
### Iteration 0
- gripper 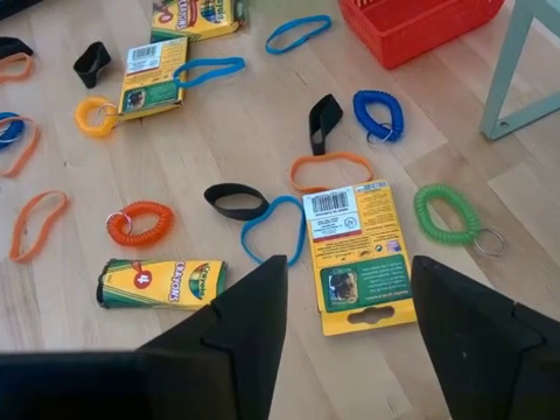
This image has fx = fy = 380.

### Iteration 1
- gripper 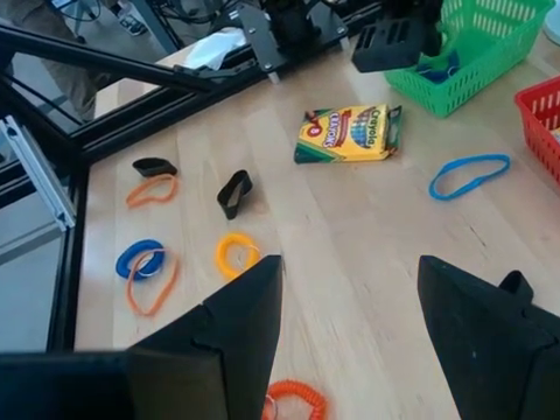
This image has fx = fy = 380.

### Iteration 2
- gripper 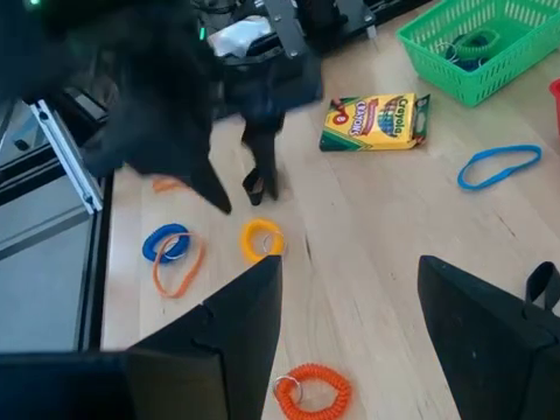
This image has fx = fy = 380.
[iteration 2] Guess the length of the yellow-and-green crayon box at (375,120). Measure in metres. Roughly 0.110 metres.
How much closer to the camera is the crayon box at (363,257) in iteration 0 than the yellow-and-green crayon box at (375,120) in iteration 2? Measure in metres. 0.127 metres.
